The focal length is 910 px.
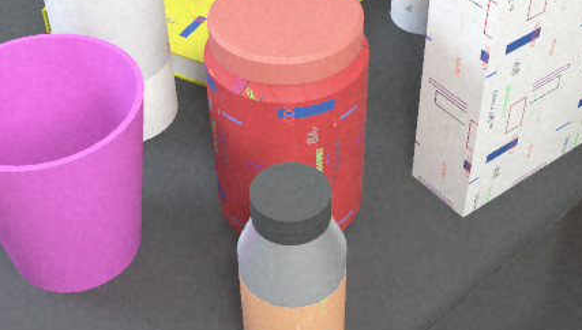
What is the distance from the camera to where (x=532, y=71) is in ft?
1.365

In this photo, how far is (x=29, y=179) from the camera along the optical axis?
1.175 feet

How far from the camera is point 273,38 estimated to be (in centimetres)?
37.3

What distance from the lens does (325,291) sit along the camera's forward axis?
1.132 feet

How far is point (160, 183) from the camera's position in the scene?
1.572 feet

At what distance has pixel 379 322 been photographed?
0.414 metres
